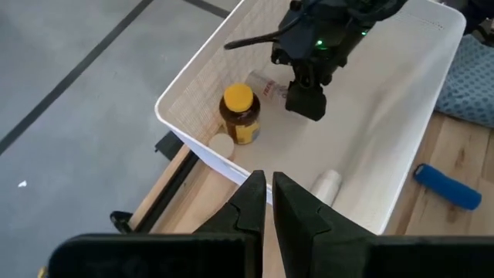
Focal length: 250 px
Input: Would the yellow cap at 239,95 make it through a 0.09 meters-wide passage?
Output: yes
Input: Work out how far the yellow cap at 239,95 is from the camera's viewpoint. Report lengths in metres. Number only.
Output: 0.407
